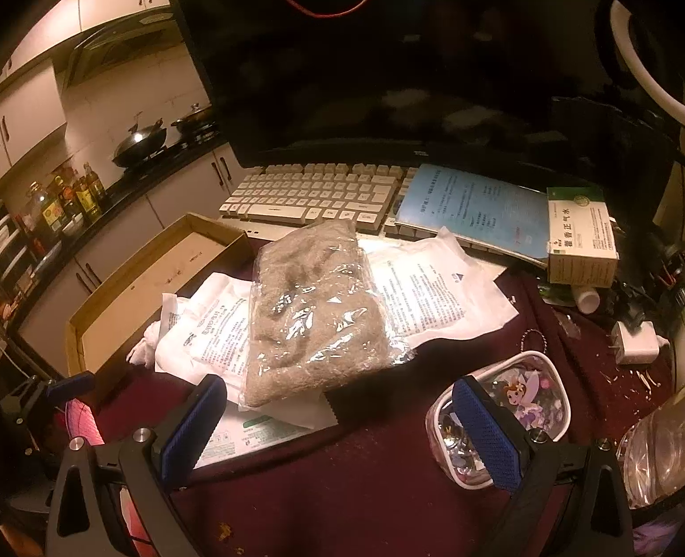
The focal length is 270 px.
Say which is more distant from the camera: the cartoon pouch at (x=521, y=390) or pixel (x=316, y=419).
Pixel (x=316, y=419).

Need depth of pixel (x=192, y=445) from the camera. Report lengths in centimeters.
Approx. 6.7 centimeters.

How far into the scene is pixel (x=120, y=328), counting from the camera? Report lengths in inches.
Approx. 11.2 inches.

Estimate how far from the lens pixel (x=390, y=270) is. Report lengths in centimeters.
Approx. 21.8 centimeters.

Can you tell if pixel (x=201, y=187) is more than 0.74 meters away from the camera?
Yes.

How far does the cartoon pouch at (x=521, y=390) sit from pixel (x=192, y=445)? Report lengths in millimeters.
Approx. 182 millimeters.

